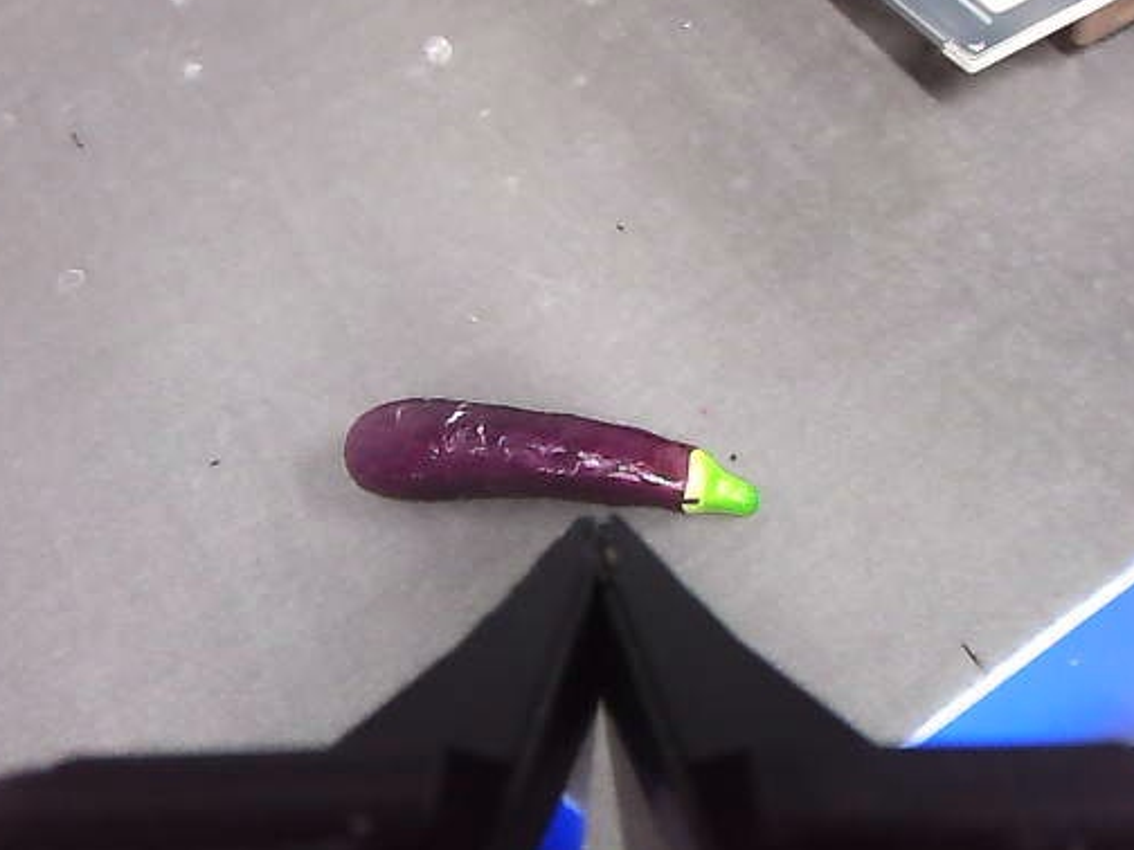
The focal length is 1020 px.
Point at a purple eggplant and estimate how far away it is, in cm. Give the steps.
Pixel: (536, 453)
Endpoints: (345, 445), (721, 464)
Size in the image = sqrt((721 - 345)^2 + (464 - 445)^2) = 376 px
Real size ≈ 15.3 cm
Distance from the camera = focal length * real size / size in the image = 1020 * 15.3 / 376 = 41.5 cm
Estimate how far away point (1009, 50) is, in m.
0.469
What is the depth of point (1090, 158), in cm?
47.6
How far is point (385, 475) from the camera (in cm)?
41.2
